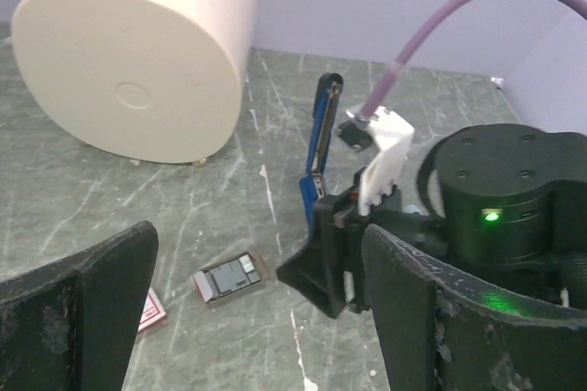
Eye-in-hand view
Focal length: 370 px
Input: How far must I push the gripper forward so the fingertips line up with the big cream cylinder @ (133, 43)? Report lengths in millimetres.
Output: 233 millimetres
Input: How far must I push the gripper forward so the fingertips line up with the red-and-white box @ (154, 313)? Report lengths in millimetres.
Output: 61 millimetres
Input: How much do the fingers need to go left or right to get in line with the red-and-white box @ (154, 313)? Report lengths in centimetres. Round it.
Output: left: 12 centimetres
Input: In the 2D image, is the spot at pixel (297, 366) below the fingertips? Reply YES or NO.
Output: YES
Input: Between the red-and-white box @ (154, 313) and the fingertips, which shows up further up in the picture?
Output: the fingertips
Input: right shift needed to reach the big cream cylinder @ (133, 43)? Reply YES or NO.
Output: NO
